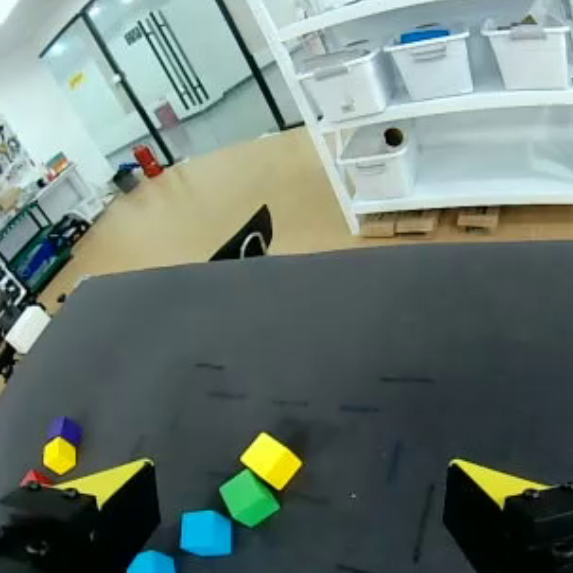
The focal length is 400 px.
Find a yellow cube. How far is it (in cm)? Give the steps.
Location: (267, 454)
Edges: (250, 444), (292, 477)
Apparent size = √((292 − 250)² + (477 − 444)²) = 53 px
Real size ≈ 4.2 cm
Distance = focal length × real size / apparent size = 400 × 4.2 / 53 = 31.7 cm
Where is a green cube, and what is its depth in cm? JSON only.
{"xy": [250, 500], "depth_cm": 27.0}
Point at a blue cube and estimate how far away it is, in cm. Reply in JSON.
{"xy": [203, 528], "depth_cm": 26.6}
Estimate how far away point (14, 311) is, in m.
2.23
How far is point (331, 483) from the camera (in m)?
0.29
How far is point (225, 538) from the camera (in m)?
0.27
